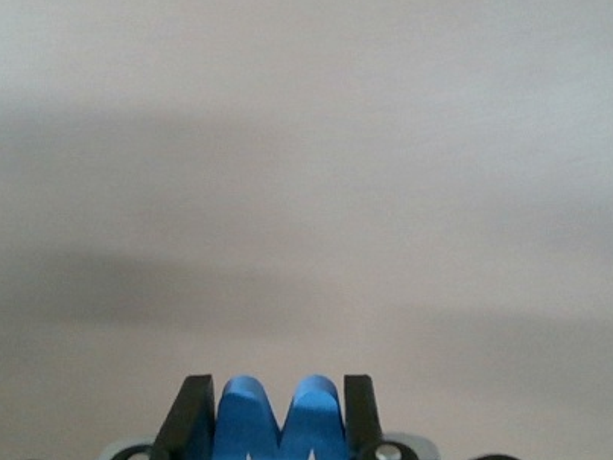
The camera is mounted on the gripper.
Tell me how far into the scene point 242,317 sits, measured from the camera. (Unit: millimeters) Number only.
307
How far does the camera sit from point 346,130? (Unit: millimeters) Number only.
289
Tell me the distance between the camera and point 127,41. (Unit: millimeters) Number only.
281
If I drew a straight line from point 238,262 to point 242,317, how long would it be? (Unit: millimeters) Number only.
29
What depth does the camera see point 257,249 at? (Unit: millimeters) Number only.
300
Range to point 352,51? (Unit: millimeters) Number only.
281
Depth estimate for point 238,262, please. (Unit: millimeters) Number only.
301
Compute the depth of point 192,203 in camera coordinates. (Unit: millimeters) Number only.
296
